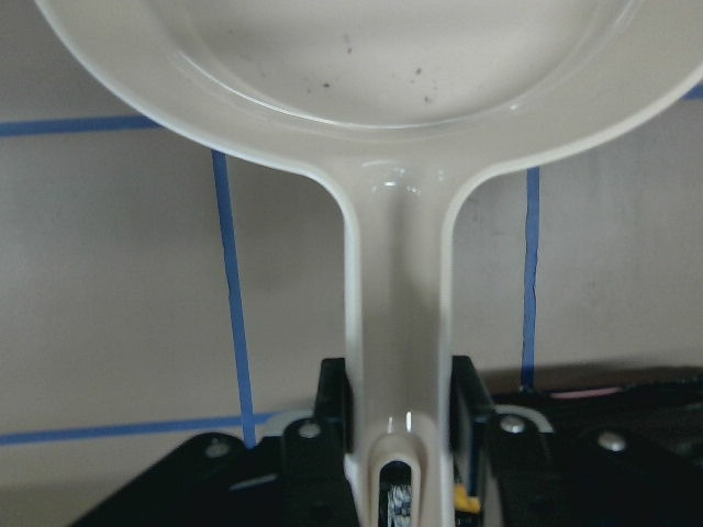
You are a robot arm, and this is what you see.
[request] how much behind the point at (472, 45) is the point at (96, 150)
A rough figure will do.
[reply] 19 centimeters
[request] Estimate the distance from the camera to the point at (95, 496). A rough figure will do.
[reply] 44 centimeters
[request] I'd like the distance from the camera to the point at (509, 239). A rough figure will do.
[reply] 41 centimeters
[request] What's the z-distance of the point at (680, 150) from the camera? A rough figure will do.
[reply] 41 centimeters
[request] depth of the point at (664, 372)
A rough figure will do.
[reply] 45 centimeters
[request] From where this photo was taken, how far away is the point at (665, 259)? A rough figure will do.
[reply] 42 centimeters
